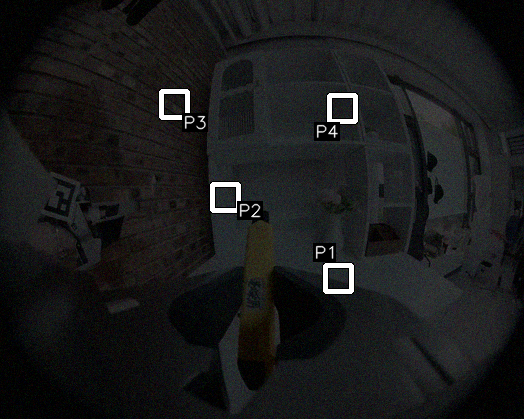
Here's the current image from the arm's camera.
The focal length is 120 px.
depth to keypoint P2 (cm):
71.3
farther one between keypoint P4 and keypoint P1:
keypoint P4
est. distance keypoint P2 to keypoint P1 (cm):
67.3
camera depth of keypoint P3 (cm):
42.0
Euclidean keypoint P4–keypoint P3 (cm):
83.4
